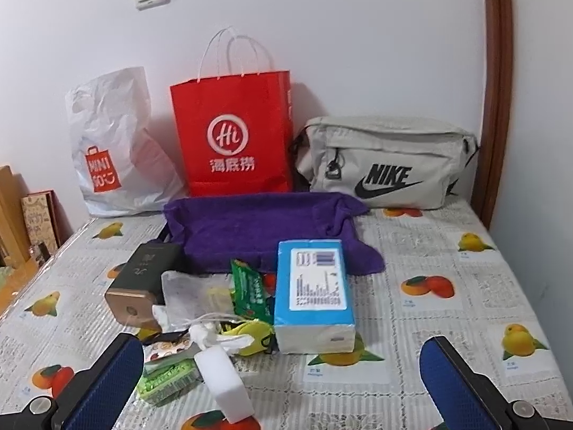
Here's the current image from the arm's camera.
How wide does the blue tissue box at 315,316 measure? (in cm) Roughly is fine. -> 9 cm
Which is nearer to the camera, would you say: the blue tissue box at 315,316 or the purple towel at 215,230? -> the blue tissue box
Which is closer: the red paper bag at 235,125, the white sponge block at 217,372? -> the white sponge block
